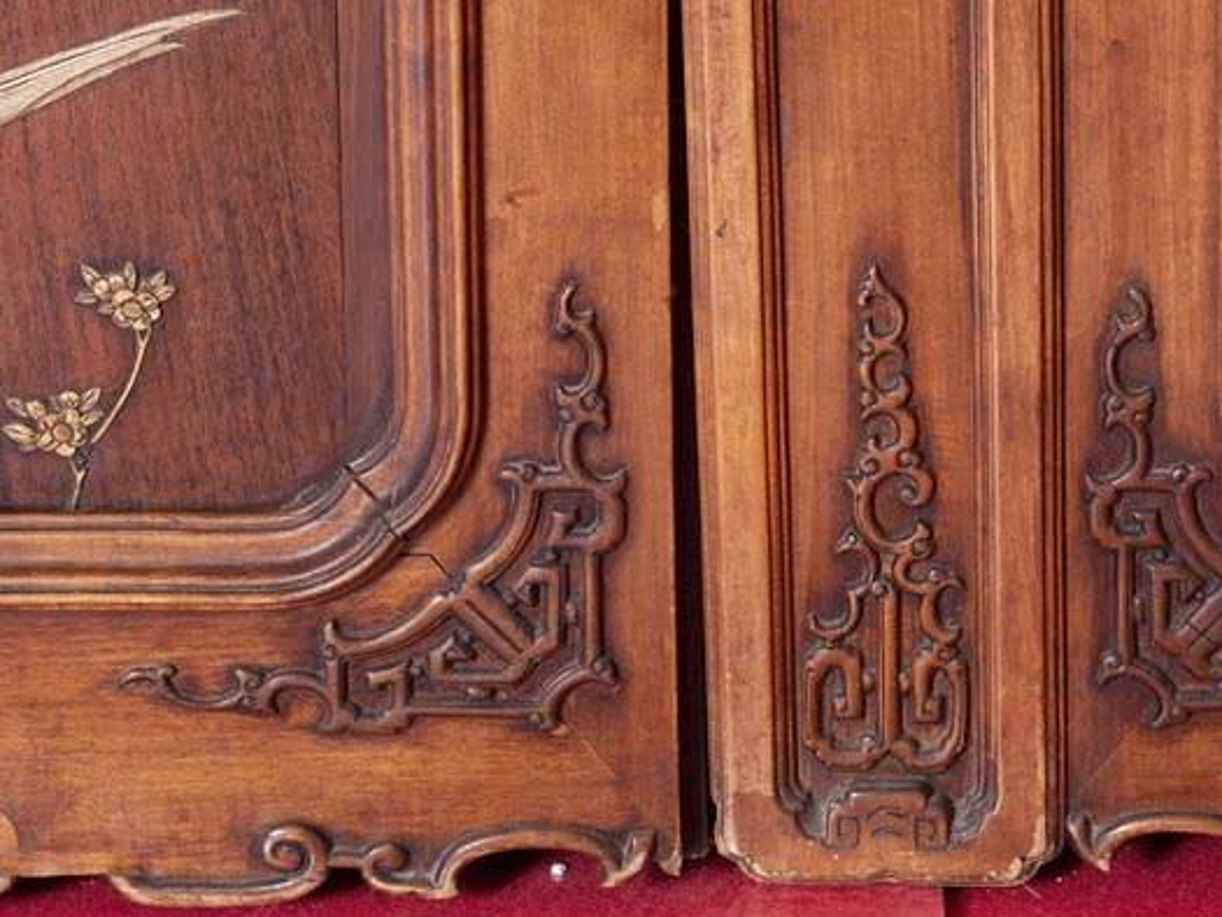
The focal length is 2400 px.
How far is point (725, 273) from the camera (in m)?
0.68
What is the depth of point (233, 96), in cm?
68.0
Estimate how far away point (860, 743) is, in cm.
70.6
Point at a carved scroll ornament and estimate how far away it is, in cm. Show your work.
Location: (885, 620)
Opposite edges: (885, 278), (885, 836)
Size in the image = 836 − 278 = 558 px
Physical size ≈ 16.3 cm
Distance from the camera = focal length × physical size ÷ size in the image = 2400 × 16.3 ÷ 558 = 70.1 cm
